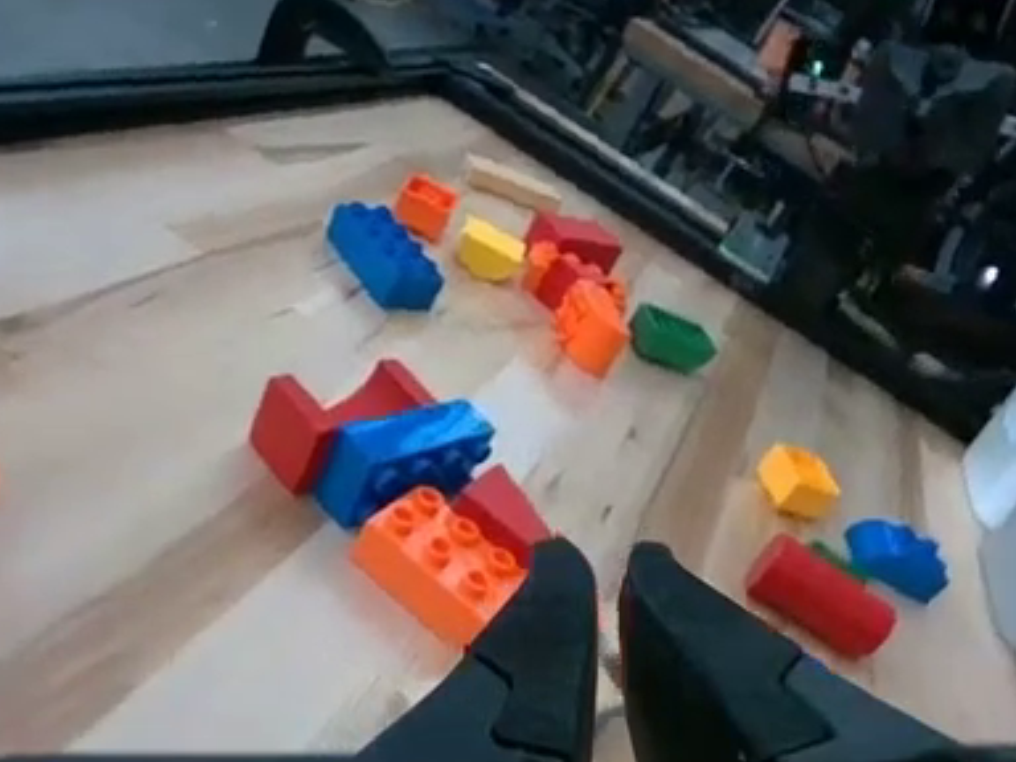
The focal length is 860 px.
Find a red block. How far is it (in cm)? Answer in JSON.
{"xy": [816, 593], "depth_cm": 37.8}
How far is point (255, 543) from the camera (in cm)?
27.8
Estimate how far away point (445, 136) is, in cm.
67.1
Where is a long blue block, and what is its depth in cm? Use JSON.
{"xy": [411, 448], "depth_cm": 30.1}
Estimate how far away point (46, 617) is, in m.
0.225
